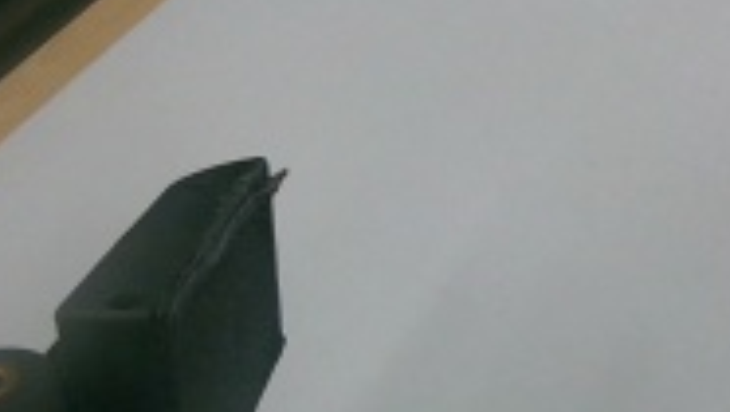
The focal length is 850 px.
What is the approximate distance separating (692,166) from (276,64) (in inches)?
6.97

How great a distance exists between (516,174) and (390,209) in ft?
0.141

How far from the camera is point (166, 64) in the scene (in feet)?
1.258

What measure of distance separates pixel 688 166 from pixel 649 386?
7.8cm

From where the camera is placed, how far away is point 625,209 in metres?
0.254

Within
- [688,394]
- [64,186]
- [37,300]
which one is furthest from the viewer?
[64,186]

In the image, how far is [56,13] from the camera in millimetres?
1914

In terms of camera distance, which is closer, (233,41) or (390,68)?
(390,68)

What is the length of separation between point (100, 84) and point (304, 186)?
0.438ft

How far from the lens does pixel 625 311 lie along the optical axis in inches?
9.07

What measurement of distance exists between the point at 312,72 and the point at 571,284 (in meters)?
0.152

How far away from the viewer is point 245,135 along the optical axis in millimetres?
335

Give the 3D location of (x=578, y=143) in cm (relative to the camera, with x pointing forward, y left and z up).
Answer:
(27.8, -7.1, 2.1)

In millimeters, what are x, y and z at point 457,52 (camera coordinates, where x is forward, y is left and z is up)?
(328, -36, 58)

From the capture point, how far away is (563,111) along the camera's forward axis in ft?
0.952

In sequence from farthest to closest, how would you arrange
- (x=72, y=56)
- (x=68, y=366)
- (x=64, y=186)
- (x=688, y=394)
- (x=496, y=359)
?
(x=72, y=56), (x=64, y=186), (x=496, y=359), (x=688, y=394), (x=68, y=366)

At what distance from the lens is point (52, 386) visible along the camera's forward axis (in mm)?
76

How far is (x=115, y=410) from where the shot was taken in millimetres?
79

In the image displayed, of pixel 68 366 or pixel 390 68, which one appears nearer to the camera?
pixel 68 366

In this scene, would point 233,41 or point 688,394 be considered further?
point 233,41

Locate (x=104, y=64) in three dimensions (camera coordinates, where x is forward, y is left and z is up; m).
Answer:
(0.399, 0.115, 0.062)

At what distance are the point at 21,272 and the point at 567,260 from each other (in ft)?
0.647

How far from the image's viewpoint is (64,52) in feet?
1.473
